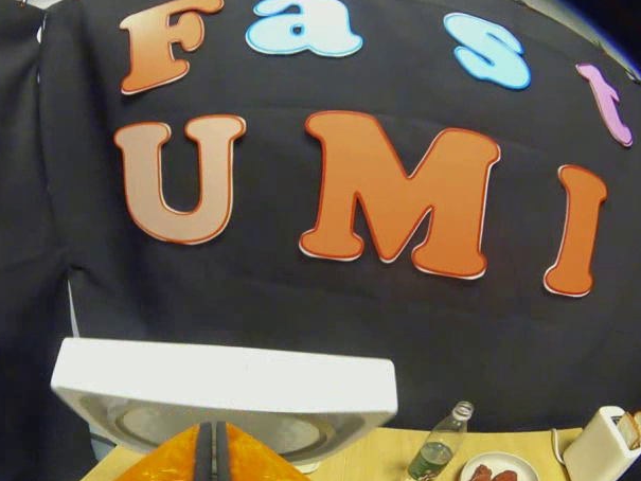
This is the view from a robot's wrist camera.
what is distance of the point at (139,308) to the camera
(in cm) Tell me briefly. The estimated depth of the point at (139,308) from the camera is 76.8 centimeters.
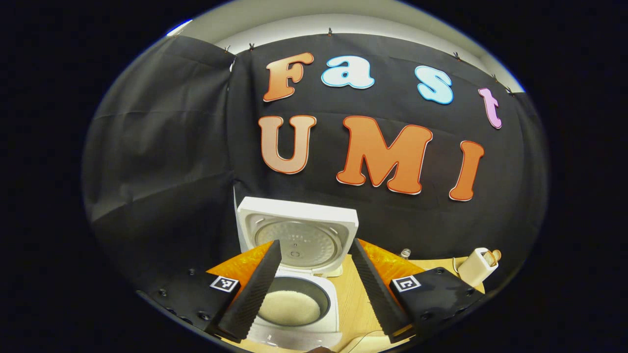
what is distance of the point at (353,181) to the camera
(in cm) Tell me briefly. The estimated depth of the point at (353,181) from the camera is 60.5 centimeters.
